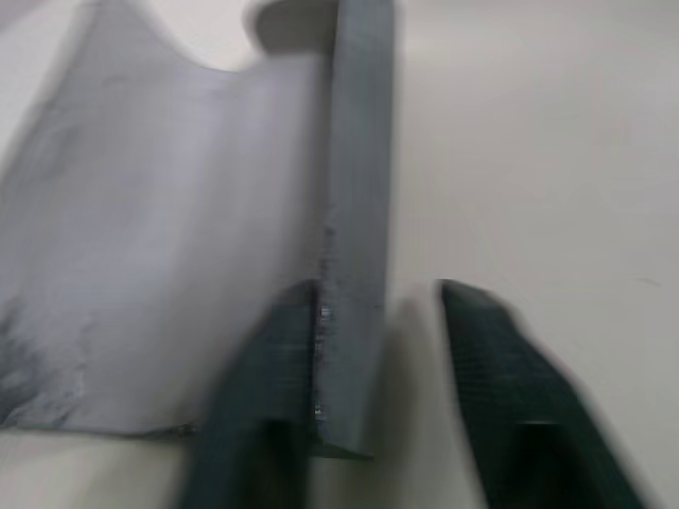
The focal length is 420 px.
Which sits in front relative to the camera, the spot at (224, 382) or the spot at (410, 472)?
The spot at (224, 382)
What's the distance from my viewpoint to the spot at (330, 395) (mm)?
72 millimetres
What is the distance between the camera and the spot at (514, 334) (mm)?
74 millimetres
how far between the spot at (330, 395) and the spot at (410, 472)
In mm, please.
31 millimetres
